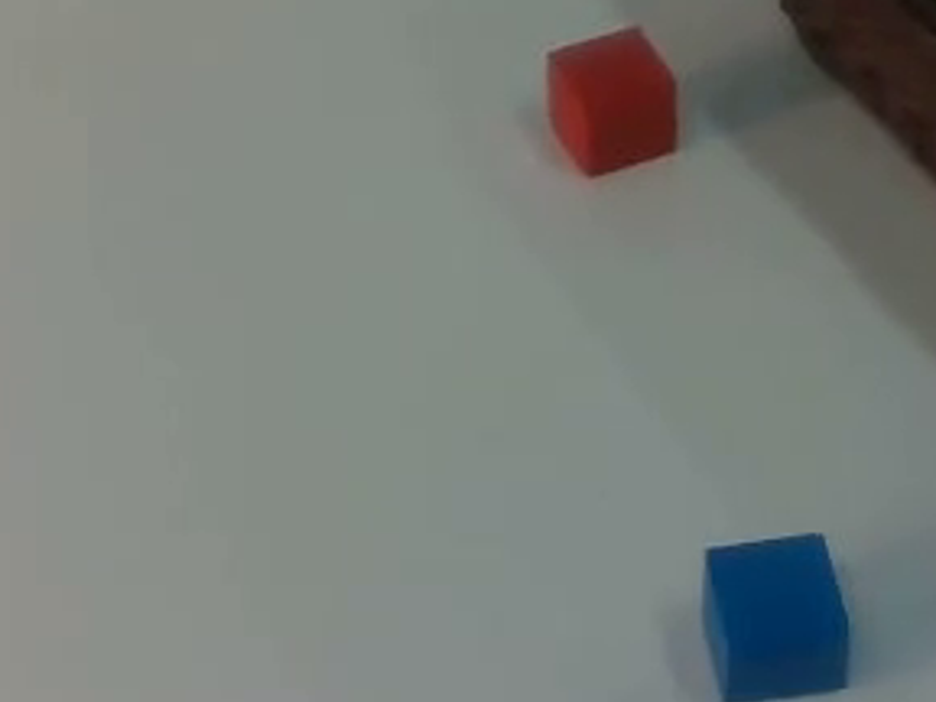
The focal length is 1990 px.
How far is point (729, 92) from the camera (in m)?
0.61
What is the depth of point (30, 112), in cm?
60.7
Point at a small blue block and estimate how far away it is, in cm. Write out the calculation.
Location: (771, 593)
Edges: (765, 540), (787, 698)
Apparent span = √((787 − 765)² + (698 − 540)²) = 160 px
Physical span ≈ 3.7 cm
Depth = focal length × physical span ÷ apparent span = 1990 × 3.7 ÷ 160 = 46.0 cm
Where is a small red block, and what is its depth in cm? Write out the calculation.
Location: (612, 86)
Edges: (550, 120), (675, 83)
Apparent span = √((675 − 550)² + (120 − 83)²) = 130 px
Physical span ≈ 4.0 cm
Depth = focal length × physical span ÷ apparent span = 1990 × 4.0 ÷ 130 = 61.2 cm
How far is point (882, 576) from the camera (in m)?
0.49
